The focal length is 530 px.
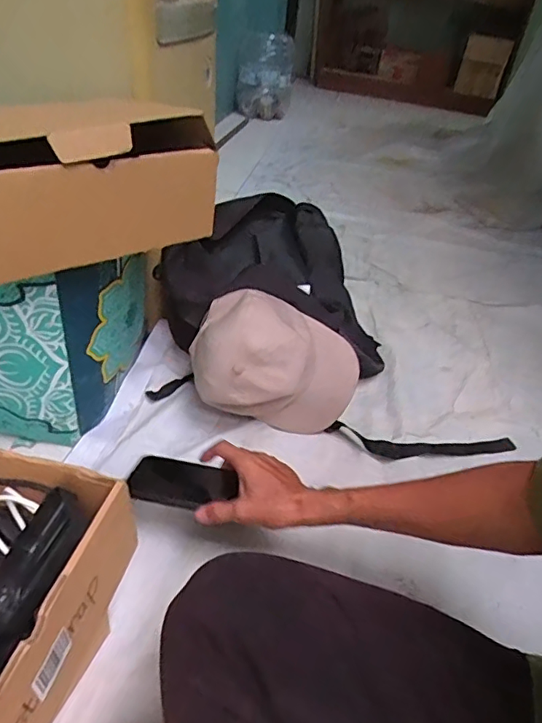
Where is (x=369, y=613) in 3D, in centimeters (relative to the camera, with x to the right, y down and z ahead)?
(7.4, 18.9, 39.4)

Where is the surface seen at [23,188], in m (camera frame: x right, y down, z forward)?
(-0.218, -0.152, 0.463)

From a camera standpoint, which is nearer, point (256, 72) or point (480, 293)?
point (480, 293)

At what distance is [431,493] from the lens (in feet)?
1.61

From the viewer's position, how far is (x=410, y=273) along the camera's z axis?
126.5 centimetres

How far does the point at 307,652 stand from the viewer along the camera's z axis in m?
0.35

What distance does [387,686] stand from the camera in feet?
1.19

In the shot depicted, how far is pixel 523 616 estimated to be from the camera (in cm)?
63.4

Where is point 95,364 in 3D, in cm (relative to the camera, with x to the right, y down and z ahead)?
(-23.4, 0.3, 70.1)

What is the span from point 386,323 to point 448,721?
2.583 ft

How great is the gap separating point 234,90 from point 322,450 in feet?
6.48

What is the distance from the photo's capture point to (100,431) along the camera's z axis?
76.8cm

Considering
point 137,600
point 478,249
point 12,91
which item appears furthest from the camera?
point 478,249

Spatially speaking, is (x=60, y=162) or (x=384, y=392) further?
(x=384, y=392)

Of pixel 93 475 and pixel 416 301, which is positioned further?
pixel 416 301

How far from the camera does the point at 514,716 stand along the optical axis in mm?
373

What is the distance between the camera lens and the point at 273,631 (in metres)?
0.35

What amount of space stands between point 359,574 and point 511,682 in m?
0.25

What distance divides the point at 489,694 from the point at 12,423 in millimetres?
622

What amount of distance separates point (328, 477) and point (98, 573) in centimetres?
40.1

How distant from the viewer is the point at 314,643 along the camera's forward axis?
358mm

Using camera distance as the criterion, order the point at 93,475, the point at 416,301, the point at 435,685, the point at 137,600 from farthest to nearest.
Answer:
the point at 416,301, the point at 137,600, the point at 93,475, the point at 435,685

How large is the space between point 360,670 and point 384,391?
0.59m
